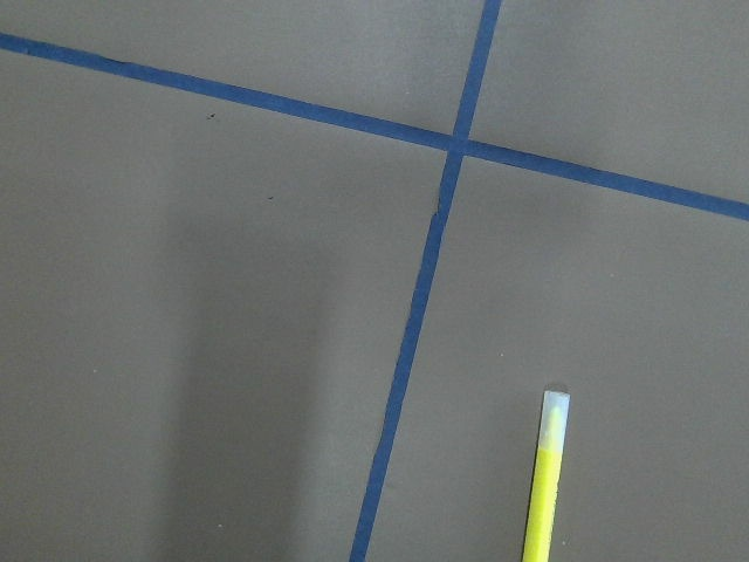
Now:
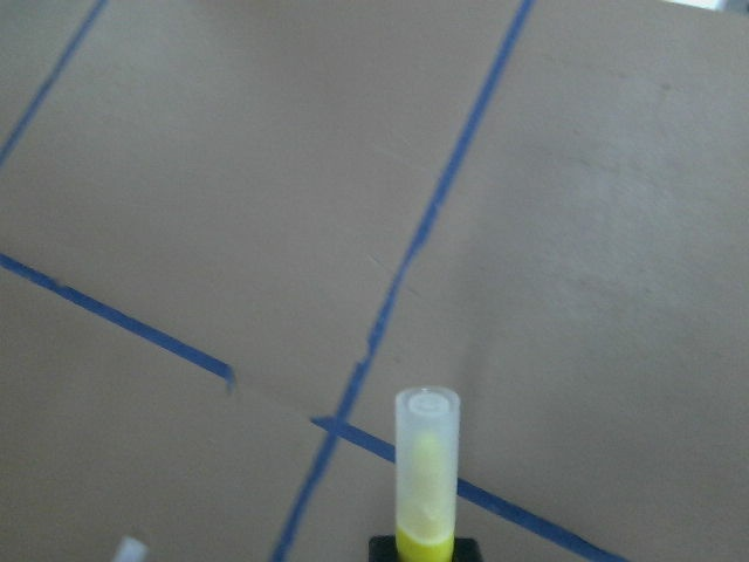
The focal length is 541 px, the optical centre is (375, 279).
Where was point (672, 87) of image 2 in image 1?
out of view
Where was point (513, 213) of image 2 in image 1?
out of view
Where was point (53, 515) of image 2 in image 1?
out of view
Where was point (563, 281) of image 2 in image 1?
out of view
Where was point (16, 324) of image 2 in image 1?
out of view
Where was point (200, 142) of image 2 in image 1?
out of view
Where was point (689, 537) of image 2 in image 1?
[203, 41]
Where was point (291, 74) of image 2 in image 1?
out of view
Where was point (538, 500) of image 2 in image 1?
[73, 39]
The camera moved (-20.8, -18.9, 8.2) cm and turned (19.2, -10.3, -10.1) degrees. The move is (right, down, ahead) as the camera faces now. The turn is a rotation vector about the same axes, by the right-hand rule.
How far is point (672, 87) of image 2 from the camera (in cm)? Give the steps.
Match in image 1: out of view, so can't triangulate
Depth ≈ 40.3 cm
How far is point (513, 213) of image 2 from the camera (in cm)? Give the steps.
Match in image 1: out of view, so can't triangulate
Depth ≈ 39.4 cm
